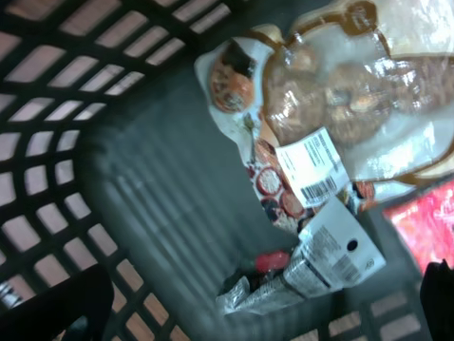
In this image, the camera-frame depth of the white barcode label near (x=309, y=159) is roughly 20.7 centimetres.
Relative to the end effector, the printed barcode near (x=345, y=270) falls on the right.
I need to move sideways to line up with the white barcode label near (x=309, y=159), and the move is 2.8 centimetres to the right.
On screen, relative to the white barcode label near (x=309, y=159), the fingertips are lower.
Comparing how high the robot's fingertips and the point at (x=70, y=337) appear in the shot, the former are higher.
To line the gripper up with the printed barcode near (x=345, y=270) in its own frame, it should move 5.9 centimetres to the right and 9.8 centimetres down.
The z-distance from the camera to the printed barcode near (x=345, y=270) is 23.3 centimetres.
